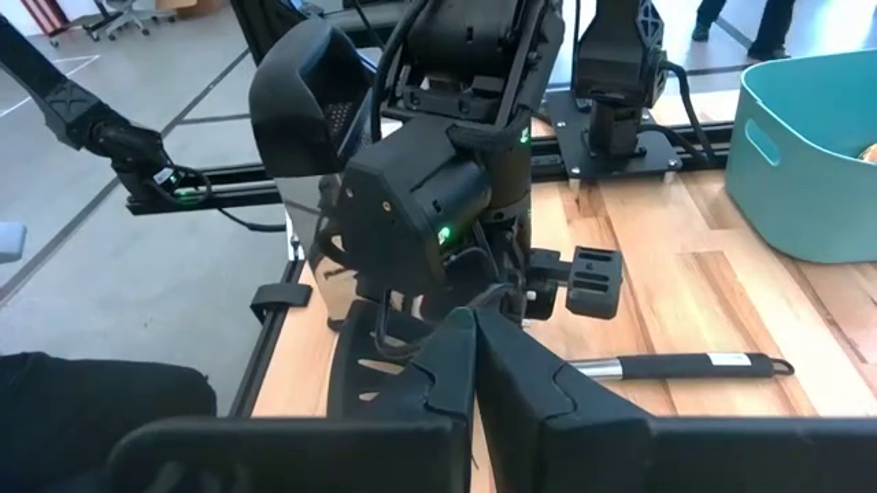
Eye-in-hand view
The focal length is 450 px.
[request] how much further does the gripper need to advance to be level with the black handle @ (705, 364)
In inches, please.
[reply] 7.1 in
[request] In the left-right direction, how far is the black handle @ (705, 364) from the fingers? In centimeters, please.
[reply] Right by 19.0 cm
